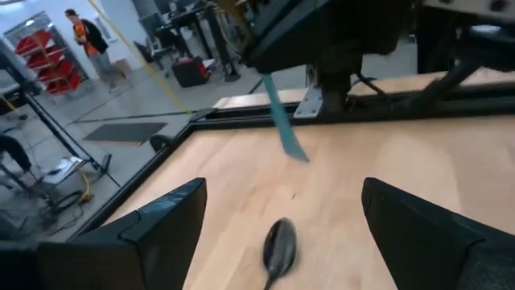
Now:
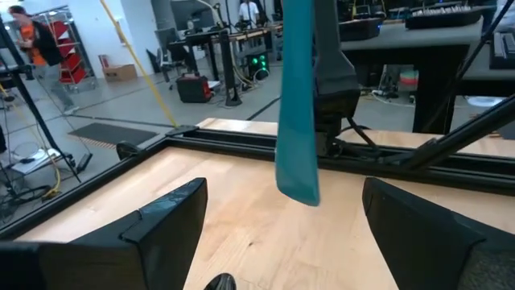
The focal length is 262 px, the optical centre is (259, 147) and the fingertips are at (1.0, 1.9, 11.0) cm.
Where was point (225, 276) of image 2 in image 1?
[283, 220]
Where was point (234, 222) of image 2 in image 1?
[274, 182]
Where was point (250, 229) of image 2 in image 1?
[289, 185]
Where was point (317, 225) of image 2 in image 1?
[346, 170]
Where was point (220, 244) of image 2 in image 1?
[268, 200]
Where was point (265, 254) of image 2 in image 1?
[307, 200]
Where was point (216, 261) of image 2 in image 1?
[269, 213]
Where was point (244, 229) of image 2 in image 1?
[284, 186]
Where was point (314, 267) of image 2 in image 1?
[352, 200]
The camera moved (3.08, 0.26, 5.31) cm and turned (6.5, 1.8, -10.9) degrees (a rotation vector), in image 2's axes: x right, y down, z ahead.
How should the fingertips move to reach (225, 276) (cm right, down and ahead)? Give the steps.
Same point in image 1: (283, 220)
Lens distortion: small
Without the rotation = (283, 220) rotated by (-6.5, -1.8, 10.9) degrees = (258, 256)
Shift in x = 258 − 225 = 33 px
Pixels from centre = 258 − 259 = -1 px
Depth = (focal length × move right − pixels from centre × move ahead) ÷ shift = (262 × 3.08 − (-1) × 5.31) ÷ 33 = (806.96 − (-5.31)) ÷ 33 = 812.27 ÷ 33 = 24.6 cm
Right of the camera ≈ -3.2 cm
Down from the camera ≈ 12.3 cm
From the fingertips = (right, down, depth) − fingertips = (-3.2, 12.3, 24.6) − (1.0, 1.9, 11.0) = (-4.2, 10.4, 13.6) cm
Would the fingertips close on that exact spot? no
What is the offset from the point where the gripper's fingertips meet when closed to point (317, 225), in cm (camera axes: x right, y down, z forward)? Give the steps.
Same point in image 1: (346, 170)
Lens distortion: small
Without the rotation = (346, 170) rotated by (-6.5, -1.8, 10.9) degrees = (330, 215)
Shift in x = 330 − 317 = 13 px
Pixels from centre = 330 − 259 = 71 px
Depth = (focal length × move right − pixels from centre × move ahead) ÷ shift = (262 × 3.08 − 71 × 5.31) ÷ 13 = (806.96 − 377.01) ÷ 13 = 429.95 ÷ 13 = 33.1 cm
Right of the camera = (x − centre x) × depth ÷ focal length = (317 − 259) × 33.1 ÷ 262 = 7.3 cm
Down from the camera = (y − centre y) × depth ÷ focal length = (225 − 147) × 33.1 ÷ 262 = 9.9 cm
From the fingertips = (right, down, depth) − fingertips = (7.3, 9.9, 33.1) − (1.0, 1.9, 11.0) = (6.3, 8.0, 22.1) cm
Would the fingertips close on that exact spot? no
